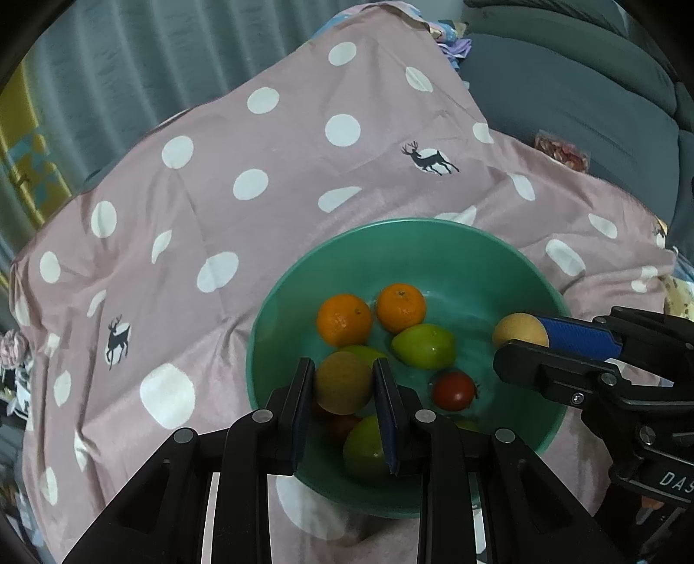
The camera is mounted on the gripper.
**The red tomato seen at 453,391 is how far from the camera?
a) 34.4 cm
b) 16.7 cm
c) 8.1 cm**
b)

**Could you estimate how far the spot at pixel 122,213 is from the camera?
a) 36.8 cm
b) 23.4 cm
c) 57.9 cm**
a)

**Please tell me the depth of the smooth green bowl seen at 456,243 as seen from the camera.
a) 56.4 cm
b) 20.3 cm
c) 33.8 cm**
b)

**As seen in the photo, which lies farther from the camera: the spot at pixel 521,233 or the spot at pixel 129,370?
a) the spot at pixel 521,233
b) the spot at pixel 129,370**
a)

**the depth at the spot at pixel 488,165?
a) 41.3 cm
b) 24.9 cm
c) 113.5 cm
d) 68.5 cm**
a)

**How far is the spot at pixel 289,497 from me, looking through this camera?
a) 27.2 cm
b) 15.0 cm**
b)

